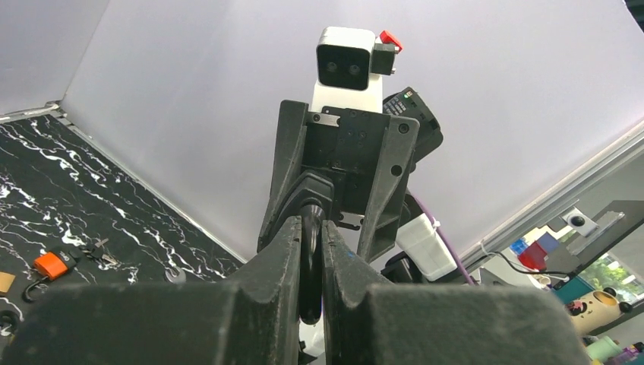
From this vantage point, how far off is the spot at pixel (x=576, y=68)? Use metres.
~0.635 metres.
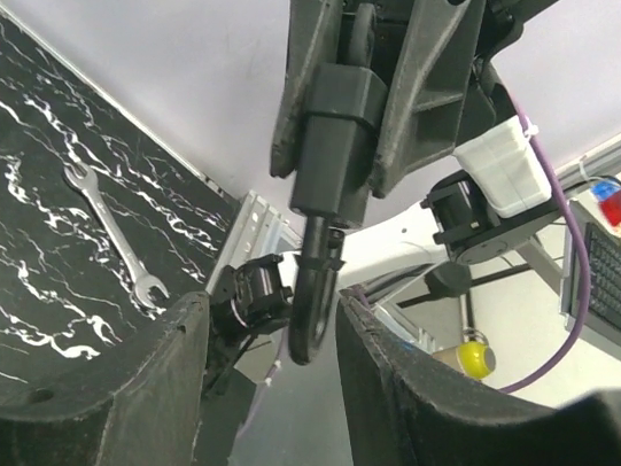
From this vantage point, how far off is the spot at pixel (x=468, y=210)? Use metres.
~0.549 metres.
